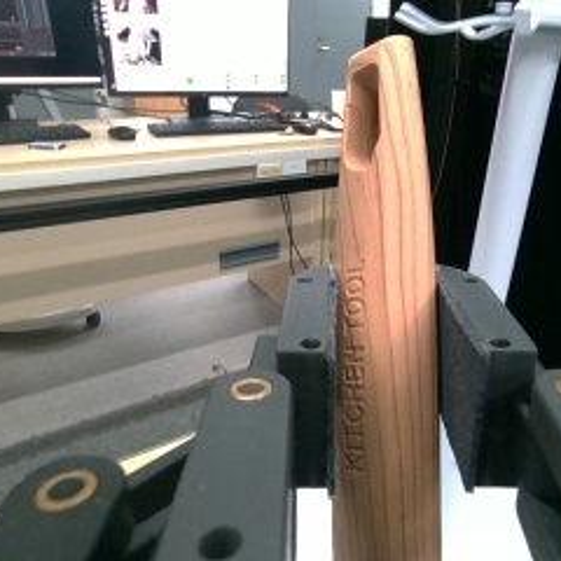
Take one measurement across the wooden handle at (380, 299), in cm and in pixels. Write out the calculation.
Real span ≈ 1.7 cm
Edges: (340, 299), (433, 299)
Apparent span = 433 − 340 = 93 px
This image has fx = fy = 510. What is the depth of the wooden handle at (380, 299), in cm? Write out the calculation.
Depth = focal length × real span / apparent span = 510 × 1.7 / 93 = 9.3 cm
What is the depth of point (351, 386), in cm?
9.3
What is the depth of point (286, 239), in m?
1.763
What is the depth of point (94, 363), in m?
1.762
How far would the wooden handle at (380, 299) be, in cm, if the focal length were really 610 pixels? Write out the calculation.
Depth = focal length × real span / apparent span = 610 × 1.7 / 93 = 11.2 cm
